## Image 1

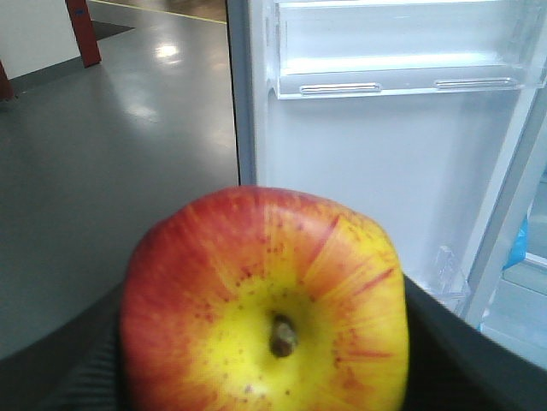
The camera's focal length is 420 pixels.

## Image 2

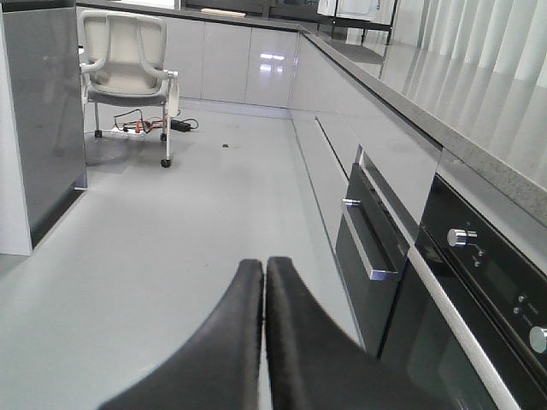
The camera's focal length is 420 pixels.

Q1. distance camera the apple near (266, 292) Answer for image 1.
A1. 8.7 centimetres

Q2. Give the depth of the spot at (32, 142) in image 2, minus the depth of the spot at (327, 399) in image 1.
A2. 152.3 centimetres

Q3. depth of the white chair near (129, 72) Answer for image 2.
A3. 237.5 centimetres

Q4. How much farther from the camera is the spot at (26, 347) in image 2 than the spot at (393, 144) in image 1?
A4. 70.9 centimetres

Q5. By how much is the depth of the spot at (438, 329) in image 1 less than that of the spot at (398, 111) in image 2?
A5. 103.6 centimetres

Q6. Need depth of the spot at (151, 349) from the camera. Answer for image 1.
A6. 8.4 centimetres

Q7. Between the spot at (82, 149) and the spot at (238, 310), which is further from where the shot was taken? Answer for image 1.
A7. the spot at (82, 149)

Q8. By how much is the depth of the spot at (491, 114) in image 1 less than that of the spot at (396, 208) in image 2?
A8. 56.1 centimetres

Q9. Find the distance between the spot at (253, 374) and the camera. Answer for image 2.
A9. 6.7 centimetres

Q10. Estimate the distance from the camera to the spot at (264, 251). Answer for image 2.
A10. 186.3 centimetres

